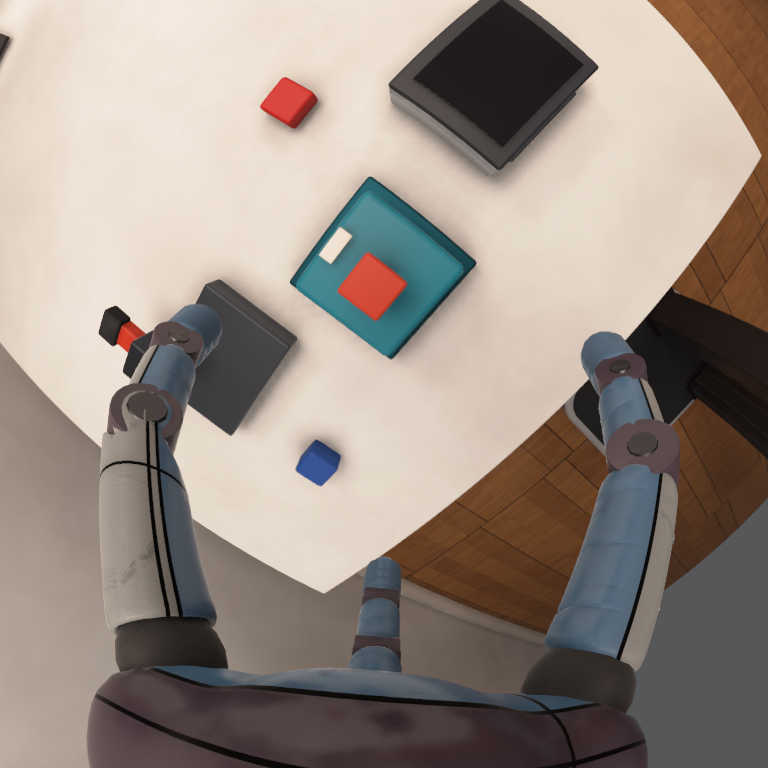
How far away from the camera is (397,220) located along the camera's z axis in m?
0.329

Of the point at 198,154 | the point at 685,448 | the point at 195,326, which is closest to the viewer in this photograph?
the point at 195,326

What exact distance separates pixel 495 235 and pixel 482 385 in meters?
0.201

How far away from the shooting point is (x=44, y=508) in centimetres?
82.7

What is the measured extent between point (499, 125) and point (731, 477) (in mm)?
2464

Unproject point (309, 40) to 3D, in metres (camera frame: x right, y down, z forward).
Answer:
(-0.093, -0.428, 0.299)

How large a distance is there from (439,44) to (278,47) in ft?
0.689

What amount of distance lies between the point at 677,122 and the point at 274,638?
1.801 meters

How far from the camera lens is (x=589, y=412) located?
1.028m

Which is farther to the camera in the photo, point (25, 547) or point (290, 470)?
point (25, 547)

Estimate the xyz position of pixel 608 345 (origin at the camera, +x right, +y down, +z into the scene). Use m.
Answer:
(0.071, -0.012, 0.099)

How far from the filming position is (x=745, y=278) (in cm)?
98.3

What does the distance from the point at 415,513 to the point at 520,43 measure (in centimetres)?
68.6

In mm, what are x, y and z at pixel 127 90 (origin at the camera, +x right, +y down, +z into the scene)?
(-383, -438, 313)

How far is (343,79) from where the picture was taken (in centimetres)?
32.5

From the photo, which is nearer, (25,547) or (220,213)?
(220,213)

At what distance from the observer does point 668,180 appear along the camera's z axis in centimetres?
33.6

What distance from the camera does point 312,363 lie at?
48.6cm

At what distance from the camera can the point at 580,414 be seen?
3.388 ft

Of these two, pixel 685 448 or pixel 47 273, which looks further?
pixel 685 448

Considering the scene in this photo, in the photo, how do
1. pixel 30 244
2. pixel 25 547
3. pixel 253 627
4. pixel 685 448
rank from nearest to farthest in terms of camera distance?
pixel 30 244 < pixel 25 547 < pixel 253 627 < pixel 685 448

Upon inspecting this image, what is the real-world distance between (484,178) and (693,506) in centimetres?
231.4

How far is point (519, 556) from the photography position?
1.686 metres
